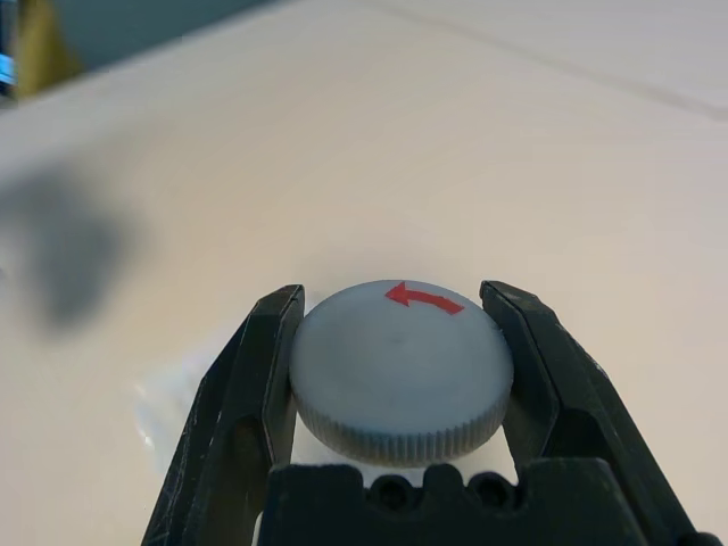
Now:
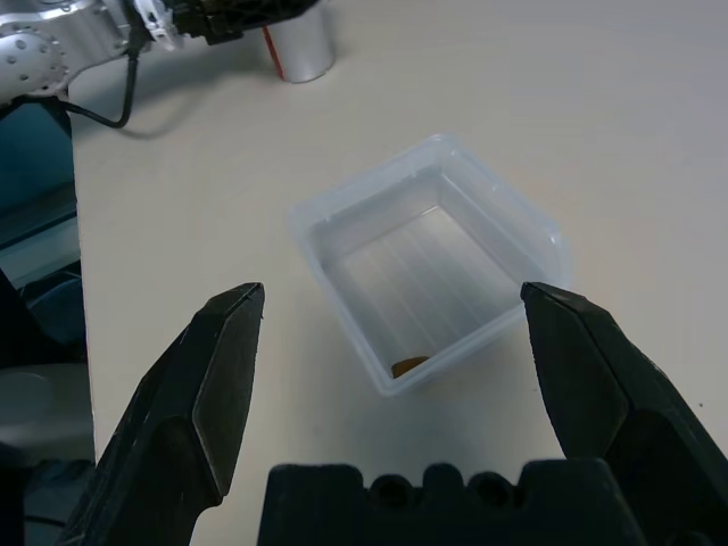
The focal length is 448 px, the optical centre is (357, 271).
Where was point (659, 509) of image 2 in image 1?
on the gripper
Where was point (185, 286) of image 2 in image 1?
[34, 458]
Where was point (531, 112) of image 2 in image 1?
[391, 229]
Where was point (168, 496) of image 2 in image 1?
on the gripper
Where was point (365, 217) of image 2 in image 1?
hidden
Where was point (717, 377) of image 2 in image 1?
hidden
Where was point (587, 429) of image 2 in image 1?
on the gripper
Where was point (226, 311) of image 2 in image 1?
on the gripper
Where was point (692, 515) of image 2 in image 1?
on the gripper
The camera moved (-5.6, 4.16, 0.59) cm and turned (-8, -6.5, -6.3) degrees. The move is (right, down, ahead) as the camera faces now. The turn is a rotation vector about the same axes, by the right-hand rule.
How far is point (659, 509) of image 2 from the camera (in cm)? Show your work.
Match in image 1: it moves with the camera, so can't triangulate
Estimated depth ~ 7.2 cm
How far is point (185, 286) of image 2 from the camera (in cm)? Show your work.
Match in image 1: (34, 458)
Lens distortion: small
With the camera's turn undone = (34, 458) rotated by (8, 6.5, 6.3) degrees = (103, 349)
Shift in x = 103 - 185 = -82 px
Pixels from centre = 103 - 357 = -254 px
Depth = (focal length * move right - pixels from centre * move ahead) / shift = (448 * (-5.6) - (-254) * 0.59) / (-82) = (-2508.8 - (-149.86)) / (-82) = -2358.94 / (-82) = 28.8 cm
